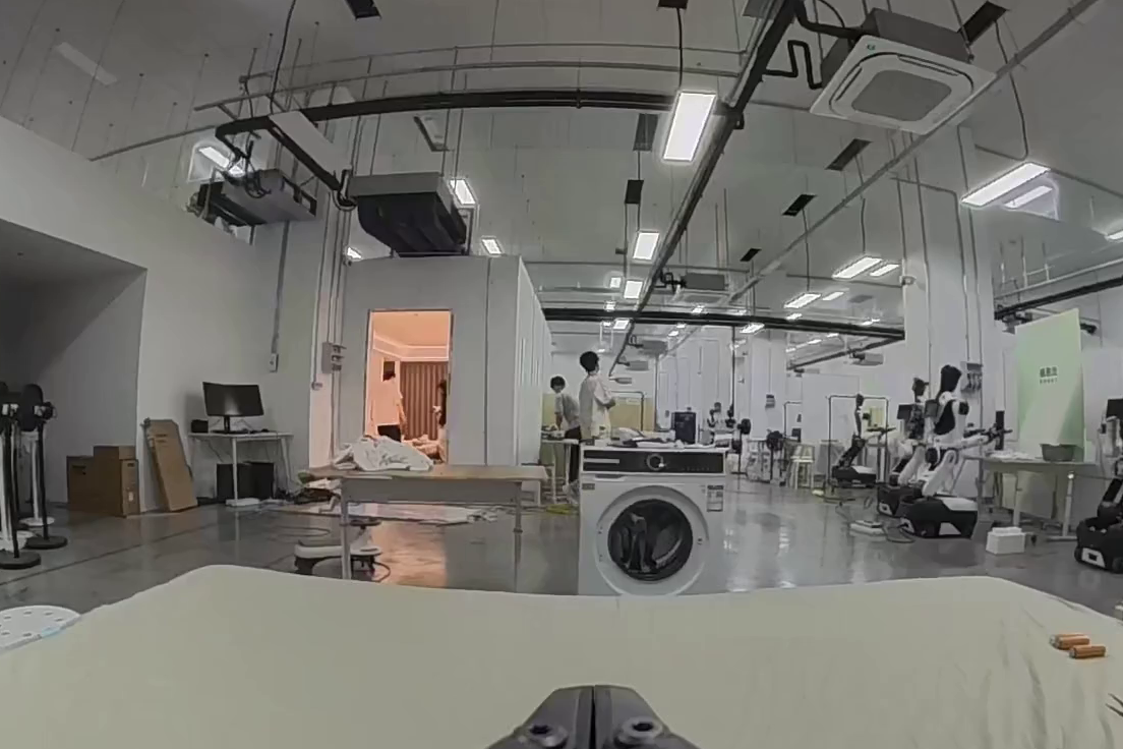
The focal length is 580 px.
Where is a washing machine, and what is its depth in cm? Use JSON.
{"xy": [651, 501], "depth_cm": 231.9}
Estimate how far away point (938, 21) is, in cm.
423.2
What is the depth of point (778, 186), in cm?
853.5
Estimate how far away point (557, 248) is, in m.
8.742
